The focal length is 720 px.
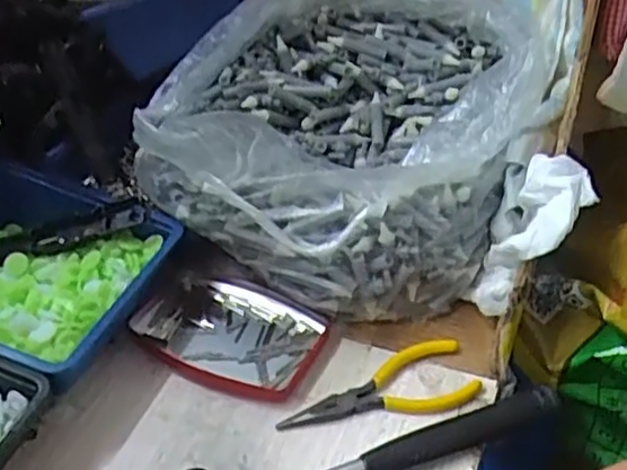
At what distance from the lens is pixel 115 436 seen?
43.9cm

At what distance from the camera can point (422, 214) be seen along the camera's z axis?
473 mm

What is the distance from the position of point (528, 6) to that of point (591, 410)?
0.983 feet

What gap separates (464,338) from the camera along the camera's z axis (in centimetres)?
49.0

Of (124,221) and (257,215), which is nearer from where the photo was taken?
(257,215)

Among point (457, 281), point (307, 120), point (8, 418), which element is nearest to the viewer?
point (8, 418)

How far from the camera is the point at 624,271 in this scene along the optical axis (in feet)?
1.641

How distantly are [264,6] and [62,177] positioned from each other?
20.4cm

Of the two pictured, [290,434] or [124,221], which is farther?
[124,221]

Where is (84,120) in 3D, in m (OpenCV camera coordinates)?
(-0.175, -0.088, 0.563)

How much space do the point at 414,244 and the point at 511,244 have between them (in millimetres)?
66

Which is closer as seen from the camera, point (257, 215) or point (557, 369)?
point (257, 215)

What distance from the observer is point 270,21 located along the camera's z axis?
60.4cm

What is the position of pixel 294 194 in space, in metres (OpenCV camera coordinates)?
(-0.012, -0.027, 0.473)

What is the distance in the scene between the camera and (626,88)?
1.689ft

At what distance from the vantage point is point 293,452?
0.426 metres

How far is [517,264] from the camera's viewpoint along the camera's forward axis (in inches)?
19.18

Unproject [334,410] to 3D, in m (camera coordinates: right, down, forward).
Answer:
(0.013, 0.108, 0.441)

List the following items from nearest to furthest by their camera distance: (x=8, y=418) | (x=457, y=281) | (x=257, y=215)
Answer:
(x=8, y=418)
(x=257, y=215)
(x=457, y=281)

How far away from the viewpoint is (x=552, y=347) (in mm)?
524

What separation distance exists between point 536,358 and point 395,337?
0.115m

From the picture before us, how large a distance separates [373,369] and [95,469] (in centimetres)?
17.9

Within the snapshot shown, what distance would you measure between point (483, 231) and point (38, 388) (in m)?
0.302
